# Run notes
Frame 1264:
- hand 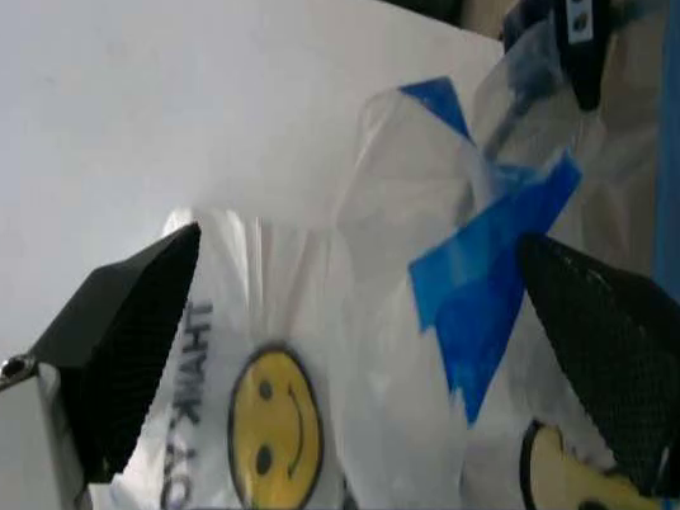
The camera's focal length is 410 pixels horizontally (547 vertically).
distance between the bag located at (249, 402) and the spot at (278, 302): 8.1cm
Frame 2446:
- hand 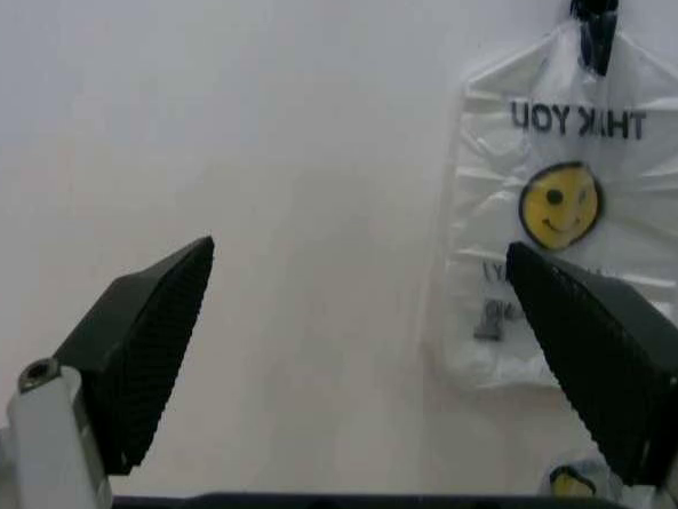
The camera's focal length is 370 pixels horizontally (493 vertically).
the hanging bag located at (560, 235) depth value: 47.9cm
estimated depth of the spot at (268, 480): 55.2cm
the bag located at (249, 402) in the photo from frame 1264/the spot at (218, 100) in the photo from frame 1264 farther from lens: the spot at (218, 100) in the photo from frame 1264
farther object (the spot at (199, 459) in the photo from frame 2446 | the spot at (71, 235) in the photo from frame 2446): the spot at (199, 459) in the photo from frame 2446
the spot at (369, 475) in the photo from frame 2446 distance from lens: 56.0cm
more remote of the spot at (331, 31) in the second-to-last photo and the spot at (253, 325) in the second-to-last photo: the spot at (331, 31) in the second-to-last photo
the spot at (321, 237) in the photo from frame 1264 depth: 44.1cm
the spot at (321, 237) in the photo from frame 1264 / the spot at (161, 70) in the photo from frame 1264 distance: 25.7cm
